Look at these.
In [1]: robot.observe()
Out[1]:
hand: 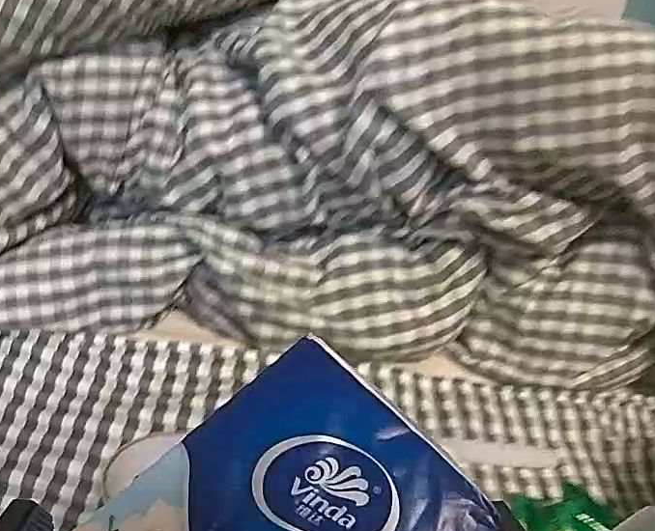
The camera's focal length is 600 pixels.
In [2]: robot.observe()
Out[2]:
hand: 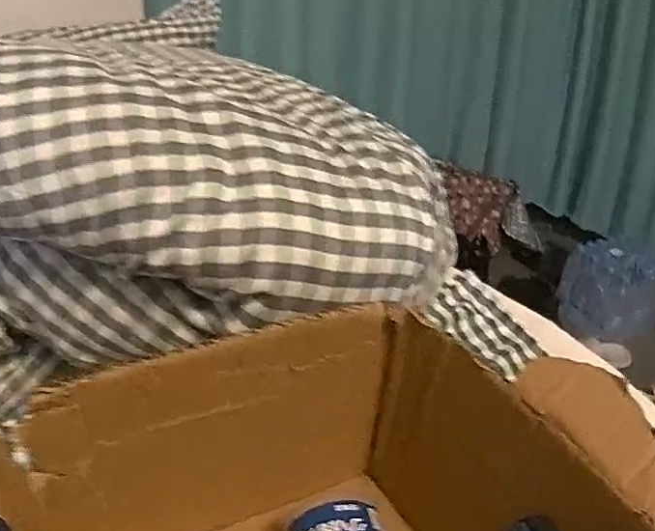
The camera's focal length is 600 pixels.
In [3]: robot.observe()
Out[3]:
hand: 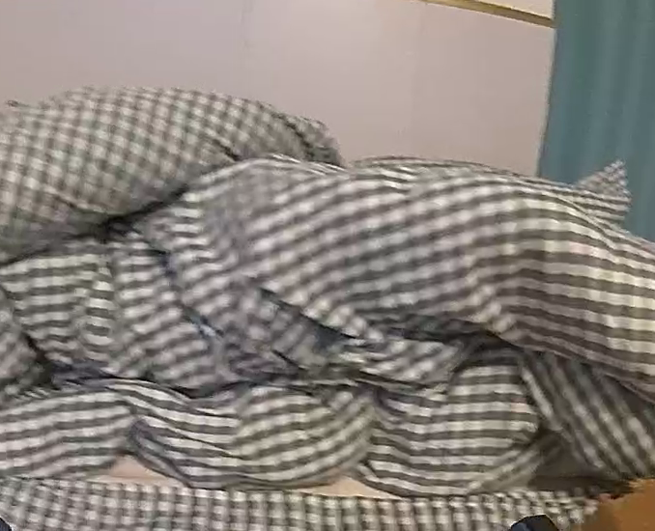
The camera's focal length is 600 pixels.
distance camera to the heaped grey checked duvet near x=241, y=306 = 52 centimetres.
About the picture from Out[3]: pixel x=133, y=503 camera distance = 53 centimetres.
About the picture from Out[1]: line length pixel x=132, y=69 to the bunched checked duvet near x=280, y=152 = 14 centimetres.
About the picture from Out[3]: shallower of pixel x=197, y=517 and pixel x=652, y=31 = Pixel x=197, y=517.
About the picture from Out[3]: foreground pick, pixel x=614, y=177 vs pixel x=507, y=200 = Pixel x=507, y=200.
